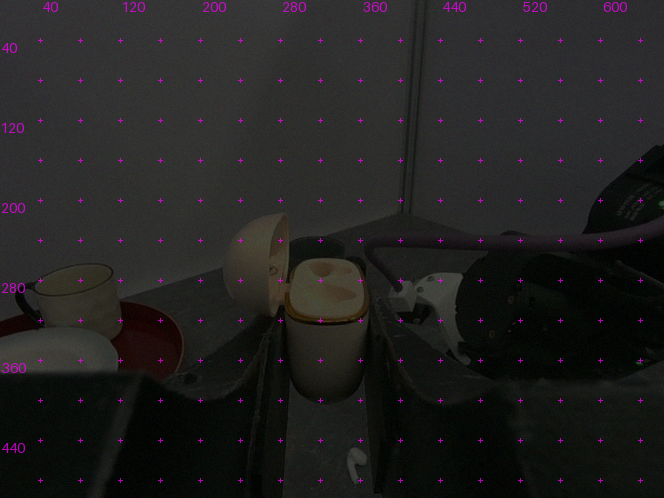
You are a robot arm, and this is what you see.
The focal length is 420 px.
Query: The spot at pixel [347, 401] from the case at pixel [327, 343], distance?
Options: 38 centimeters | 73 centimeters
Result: 38 centimeters
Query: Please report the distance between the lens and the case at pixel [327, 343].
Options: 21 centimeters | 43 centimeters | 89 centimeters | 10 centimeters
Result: 10 centimeters
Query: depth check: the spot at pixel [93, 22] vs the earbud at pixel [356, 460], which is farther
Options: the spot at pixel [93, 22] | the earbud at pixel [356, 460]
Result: the spot at pixel [93, 22]
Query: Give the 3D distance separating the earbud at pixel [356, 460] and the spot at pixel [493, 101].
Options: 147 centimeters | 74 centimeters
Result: 74 centimeters
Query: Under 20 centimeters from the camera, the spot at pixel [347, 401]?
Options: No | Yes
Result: No
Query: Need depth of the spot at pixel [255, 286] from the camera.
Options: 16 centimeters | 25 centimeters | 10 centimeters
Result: 10 centimeters
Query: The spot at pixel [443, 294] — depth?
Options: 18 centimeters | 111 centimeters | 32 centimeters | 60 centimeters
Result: 32 centimeters
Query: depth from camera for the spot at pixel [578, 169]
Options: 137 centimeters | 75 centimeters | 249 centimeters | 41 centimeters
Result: 75 centimeters
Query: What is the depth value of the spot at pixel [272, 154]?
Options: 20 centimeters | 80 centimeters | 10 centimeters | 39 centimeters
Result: 80 centimeters
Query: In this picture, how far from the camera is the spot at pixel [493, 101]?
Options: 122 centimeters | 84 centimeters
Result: 84 centimeters
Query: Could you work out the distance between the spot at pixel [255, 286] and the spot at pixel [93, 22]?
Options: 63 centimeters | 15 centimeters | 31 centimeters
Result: 63 centimeters
